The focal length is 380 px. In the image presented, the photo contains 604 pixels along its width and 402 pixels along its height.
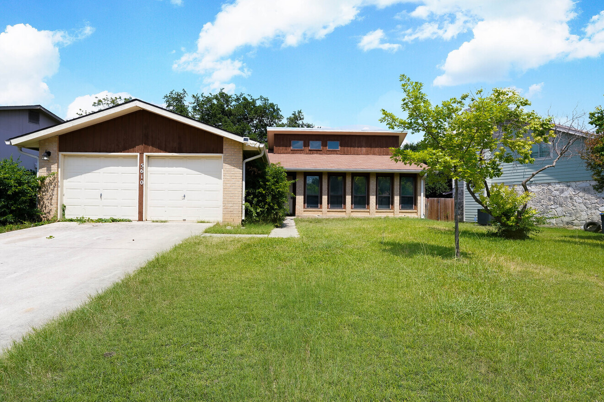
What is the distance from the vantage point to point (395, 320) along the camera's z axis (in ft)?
13.5

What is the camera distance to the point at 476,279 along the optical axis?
613cm

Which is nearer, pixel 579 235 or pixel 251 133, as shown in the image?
pixel 579 235

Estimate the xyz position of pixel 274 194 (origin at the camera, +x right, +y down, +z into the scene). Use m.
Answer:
(-1.02, -0.25, 13.80)

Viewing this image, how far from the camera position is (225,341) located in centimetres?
349

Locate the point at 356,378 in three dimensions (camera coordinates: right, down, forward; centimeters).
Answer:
(42, 138, 293)

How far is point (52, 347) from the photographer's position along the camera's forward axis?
10.9ft

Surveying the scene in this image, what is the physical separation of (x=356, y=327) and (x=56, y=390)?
2657 millimetres

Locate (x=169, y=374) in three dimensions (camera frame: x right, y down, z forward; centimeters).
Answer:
(-103, 136, 290)

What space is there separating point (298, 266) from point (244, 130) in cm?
3368

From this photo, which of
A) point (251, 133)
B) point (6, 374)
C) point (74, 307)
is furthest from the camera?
point (251, 133)

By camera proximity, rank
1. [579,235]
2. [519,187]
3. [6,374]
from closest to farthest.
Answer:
[6,374]
[579,235]
[519,187]

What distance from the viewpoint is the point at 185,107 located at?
135 ft

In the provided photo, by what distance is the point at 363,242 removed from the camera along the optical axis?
9.42 m

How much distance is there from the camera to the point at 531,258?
8220 millimetres

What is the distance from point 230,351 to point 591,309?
445 cm

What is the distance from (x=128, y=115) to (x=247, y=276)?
9.75m

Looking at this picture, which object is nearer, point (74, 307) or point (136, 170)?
point (74, 307)

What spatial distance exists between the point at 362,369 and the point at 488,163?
667 centimetres

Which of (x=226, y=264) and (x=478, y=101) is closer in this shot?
(x=226, y=264)

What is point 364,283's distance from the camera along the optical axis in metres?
5.57

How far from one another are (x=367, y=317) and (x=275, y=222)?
10.0 meters

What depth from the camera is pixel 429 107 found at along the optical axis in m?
8.03
